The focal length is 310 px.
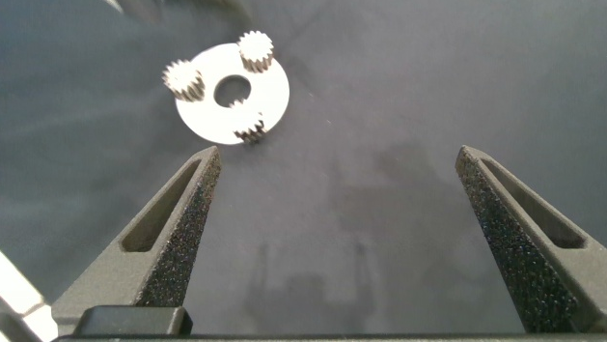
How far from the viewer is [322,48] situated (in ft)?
1.384

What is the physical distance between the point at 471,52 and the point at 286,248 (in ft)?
1.164

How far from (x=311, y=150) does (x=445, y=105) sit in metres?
0.181

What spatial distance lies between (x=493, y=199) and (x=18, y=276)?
45.1 cm

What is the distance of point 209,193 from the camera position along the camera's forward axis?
11.9 centimetres

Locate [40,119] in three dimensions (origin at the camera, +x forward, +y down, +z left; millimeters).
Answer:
(398, -65, 332)

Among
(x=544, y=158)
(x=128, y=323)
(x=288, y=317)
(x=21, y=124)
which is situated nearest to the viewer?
(x=128, y=323)

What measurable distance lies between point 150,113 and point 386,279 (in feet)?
1.133

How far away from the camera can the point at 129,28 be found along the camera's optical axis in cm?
43.7

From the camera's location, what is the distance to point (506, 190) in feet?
0.314

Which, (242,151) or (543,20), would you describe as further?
(543,20)

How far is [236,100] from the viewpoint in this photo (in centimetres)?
40.2

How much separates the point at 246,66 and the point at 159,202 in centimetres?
33.6

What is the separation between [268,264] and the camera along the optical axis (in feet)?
1.111

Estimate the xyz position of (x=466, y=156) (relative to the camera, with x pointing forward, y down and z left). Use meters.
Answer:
(0.118, -0.005, -0.062)

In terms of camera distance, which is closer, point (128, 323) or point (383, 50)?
point (128, 323)

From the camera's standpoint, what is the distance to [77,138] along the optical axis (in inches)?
15.30

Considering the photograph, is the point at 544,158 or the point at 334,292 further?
the point at 544,158

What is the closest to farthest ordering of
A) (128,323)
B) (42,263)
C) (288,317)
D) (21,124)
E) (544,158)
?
1. (128,323)
2. (288,317)
3. (42,263)
4. (544,158)
5. (21,124)

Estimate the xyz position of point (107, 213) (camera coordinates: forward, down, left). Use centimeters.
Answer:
(36.0, 4.8, 22.4)

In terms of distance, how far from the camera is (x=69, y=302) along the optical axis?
67 mm

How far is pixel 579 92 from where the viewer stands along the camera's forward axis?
1.302 feet

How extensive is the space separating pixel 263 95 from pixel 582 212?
39.8cm
